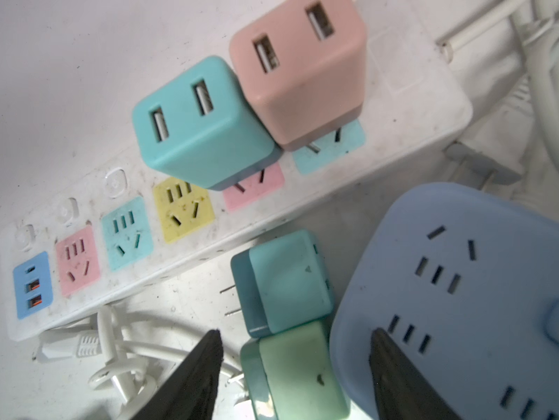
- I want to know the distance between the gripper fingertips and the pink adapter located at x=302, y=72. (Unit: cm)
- 9.1 cm
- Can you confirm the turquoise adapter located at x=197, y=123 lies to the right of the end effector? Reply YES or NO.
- NO
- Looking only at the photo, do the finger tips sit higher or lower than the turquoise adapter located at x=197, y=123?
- lower
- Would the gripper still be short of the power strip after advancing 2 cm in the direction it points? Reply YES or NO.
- YES
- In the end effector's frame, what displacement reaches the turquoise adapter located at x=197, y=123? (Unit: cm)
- 3.1 cm left, 7.5 cm up, 2.1 cm forward
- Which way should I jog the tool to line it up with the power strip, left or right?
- right
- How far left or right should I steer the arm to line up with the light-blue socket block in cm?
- 7.4 cm right
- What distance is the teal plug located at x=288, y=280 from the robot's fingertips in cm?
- 2.7 cm
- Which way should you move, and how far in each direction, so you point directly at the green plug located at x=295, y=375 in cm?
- 0.1 cm right, 2.7 cm down
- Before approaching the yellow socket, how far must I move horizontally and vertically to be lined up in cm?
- 6.1 cm left, 2.7 cm up
